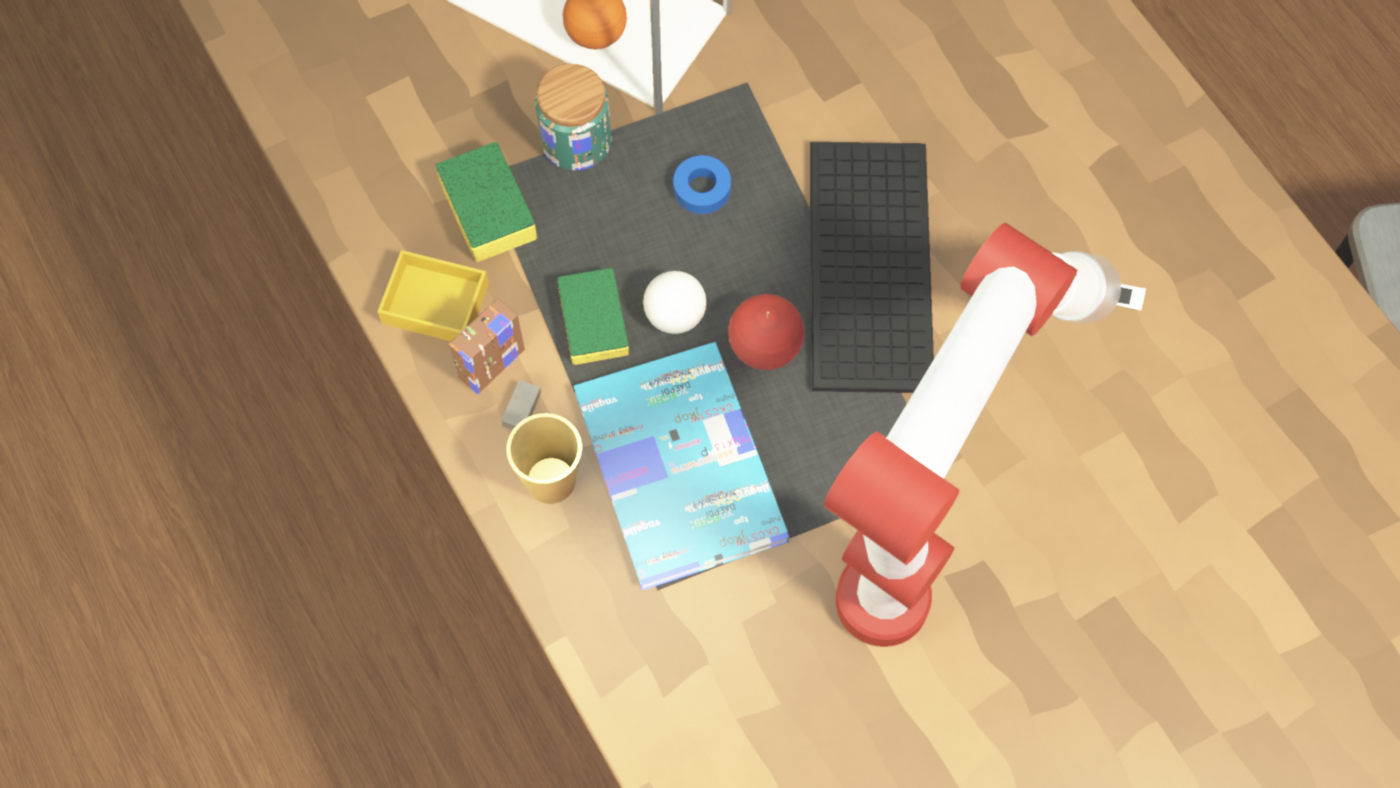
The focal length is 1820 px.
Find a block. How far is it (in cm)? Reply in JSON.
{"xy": [521, 404], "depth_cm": 191.1}
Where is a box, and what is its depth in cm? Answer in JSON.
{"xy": [487, 346], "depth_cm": 186.4}
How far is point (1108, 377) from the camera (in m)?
1.942
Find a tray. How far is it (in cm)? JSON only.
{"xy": [432, 296], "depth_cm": 197.4}
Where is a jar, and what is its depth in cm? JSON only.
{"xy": [573, 116], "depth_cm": 194.2}
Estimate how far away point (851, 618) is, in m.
1.801
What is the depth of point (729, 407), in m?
1.907
